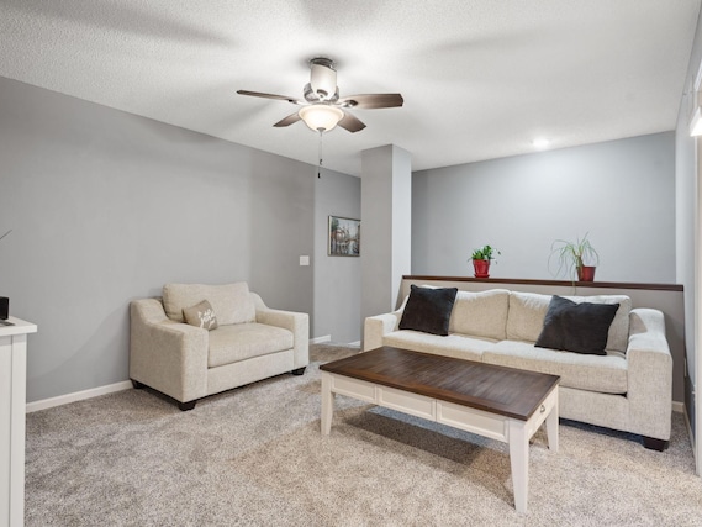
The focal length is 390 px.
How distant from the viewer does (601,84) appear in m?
2.83

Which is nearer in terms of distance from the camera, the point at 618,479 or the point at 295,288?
the point at 618,479

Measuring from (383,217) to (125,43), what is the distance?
276 centimetres

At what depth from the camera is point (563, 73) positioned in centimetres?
268

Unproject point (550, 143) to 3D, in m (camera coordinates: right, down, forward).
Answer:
(2.19, -1.31, 4.22)

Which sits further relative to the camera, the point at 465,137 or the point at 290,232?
the point at 290,232

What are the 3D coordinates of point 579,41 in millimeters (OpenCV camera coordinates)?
(1359, -1321, 2291)

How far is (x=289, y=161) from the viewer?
4.89 metres

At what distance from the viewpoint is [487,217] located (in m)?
4.98

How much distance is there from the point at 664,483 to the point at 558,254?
294 cm

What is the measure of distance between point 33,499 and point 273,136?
3.36 m

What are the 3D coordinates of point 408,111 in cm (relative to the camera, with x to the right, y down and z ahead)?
(51, -133, 340)

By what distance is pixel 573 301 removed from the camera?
3.04 m

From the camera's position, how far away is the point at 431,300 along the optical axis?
370 cm

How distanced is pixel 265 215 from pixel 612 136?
3828mm

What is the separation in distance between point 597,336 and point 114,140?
4.16m

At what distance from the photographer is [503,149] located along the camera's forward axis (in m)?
4.48

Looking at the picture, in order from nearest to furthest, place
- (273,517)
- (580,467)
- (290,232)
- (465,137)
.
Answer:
(273,517), (580,467), (465,137), (290,232)

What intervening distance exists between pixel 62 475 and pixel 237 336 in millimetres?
1500

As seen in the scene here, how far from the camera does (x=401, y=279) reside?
14.6 feet

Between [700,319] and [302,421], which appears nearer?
[700,319]

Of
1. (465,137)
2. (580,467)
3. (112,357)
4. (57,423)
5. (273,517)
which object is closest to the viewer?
(273,517)

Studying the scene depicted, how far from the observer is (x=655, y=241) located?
390 centimetres
